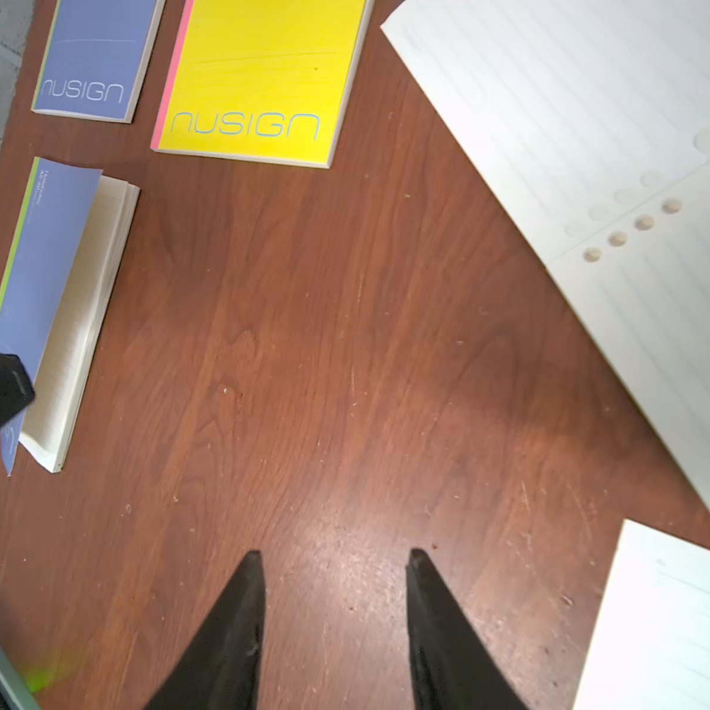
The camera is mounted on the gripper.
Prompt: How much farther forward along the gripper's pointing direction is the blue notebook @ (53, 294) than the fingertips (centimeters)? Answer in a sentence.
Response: The fingertips would draw level with the blue notebook @ (53, 294) after a forward move of 22.5 cm.

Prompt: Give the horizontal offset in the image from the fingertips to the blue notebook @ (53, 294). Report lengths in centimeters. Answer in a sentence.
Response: The lateral shift required before the jaws line up with the blue notebook @ (53, 294) is 22.5 cm left.

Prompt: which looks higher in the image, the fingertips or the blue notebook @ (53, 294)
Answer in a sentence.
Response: In the image, the blue notebook @ (53, 294) appears higher than the fingertips.

